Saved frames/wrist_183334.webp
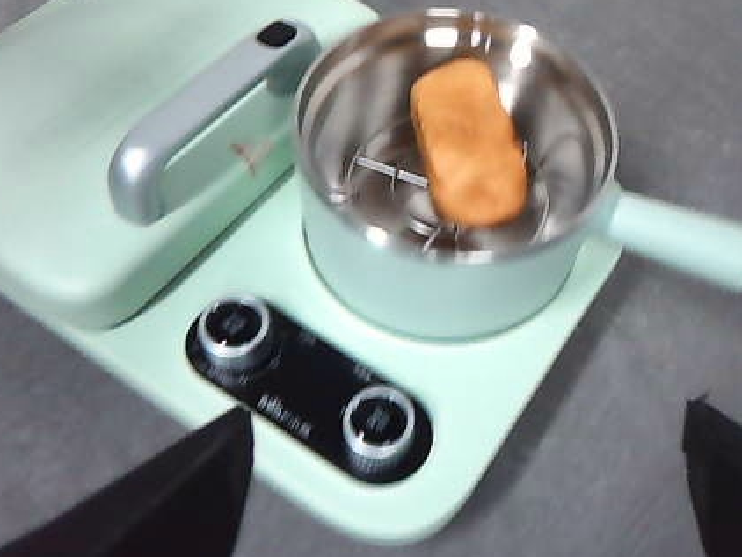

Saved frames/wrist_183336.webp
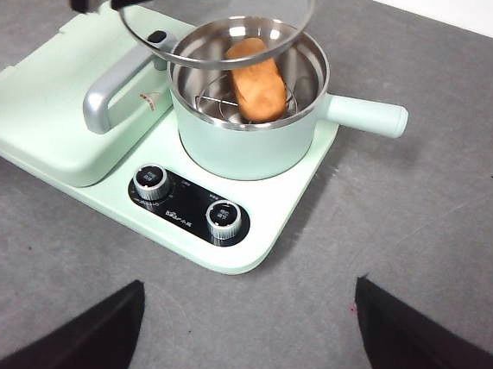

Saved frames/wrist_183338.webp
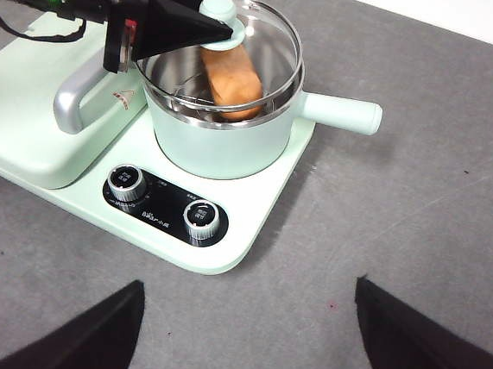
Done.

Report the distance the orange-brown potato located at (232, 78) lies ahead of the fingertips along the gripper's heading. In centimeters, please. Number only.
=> 27.6
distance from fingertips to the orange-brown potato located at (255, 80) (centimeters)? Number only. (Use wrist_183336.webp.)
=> 28.5
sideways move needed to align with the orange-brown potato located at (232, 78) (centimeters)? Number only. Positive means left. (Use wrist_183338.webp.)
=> 1.5
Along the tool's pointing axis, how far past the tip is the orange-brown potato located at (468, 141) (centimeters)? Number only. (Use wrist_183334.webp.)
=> 26.1
